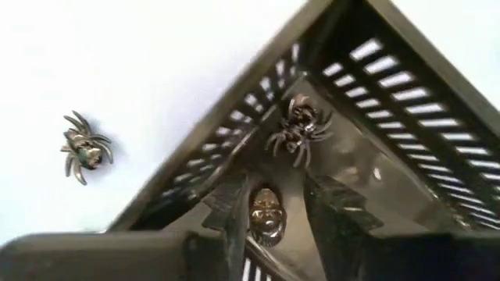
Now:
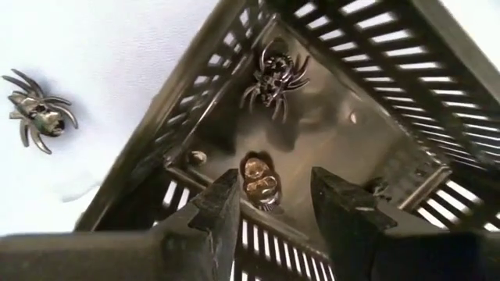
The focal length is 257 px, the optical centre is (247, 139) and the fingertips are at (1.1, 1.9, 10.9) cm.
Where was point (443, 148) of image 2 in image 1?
[475, 216]
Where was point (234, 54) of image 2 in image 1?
[267, 101]
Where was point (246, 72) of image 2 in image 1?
[274, 121]
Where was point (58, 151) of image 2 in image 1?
[92, 183]
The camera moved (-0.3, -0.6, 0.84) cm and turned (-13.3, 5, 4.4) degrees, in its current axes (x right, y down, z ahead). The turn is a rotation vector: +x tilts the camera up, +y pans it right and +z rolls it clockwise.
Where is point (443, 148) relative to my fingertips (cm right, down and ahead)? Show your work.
Same point in image 1: (475, 216)
Lens distortion: small
Without the rotation = (475, 216) rotated by (13.3, -5, -4.4) degrees = (434, 136)
Parallax in y = 136 − 148 = -12 px
Pixels from centre = 136 − 139 = -3 px
Depth = (focal length × move down − pixels from centre × move ahead) / parallax = (257 × (-0.6) − (-3) × 0.84) / (-12) = (-154.2 − (-2.52)) / (-12) = -151.68 / (-12) = 12.6 cm
Right of the camera = (x − centre x) × depth / focal length = (443 − 247) × 12.6 / 257 = 9.6 cm
Down from the camera = (y − centre y) × depth / focal length = (148 − 139) × 12.6 / 257 = 0.4 cm
From the fingertips = (right, down, depth) − fingertips = (9.6, 0.4, 12.6) − (1.1, 1.9, 10.9) = (8.5, -1.5, 1.7) cm
If I closed now, would that point be between the fingertips? no
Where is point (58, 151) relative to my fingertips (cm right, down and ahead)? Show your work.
Same point in image 1: (92, 183)
Lens distortion: small
Without the rotation = (92, 183) rotated by (13.3, -5, -4.4) degrees = (65, 137)
Parallax in y = 137 − 151 = -14 px
Pixels from centre = 137 − 139 = -2 px
Depth = (focal length × move down − pixels from centre × move ahead) / parallax = (257 × (-0.6) − (-2) × 0.84) / (-14) = (-154.2 − (-1.68)) / (-14) = -152.52 / (-14) = 10.9 cm
Right of the camera ≈ -8.2 cm
Down from the camera ≈ 0.5 cm
From the fingertips = (right, down, depth) − fingertips = (-8.2, 0.5, 10.9) − (1.1, 1.9, 10.9) = (-9.3, -1.4, 0.0) cm
If I closed now, would that point be between the fingertips? no
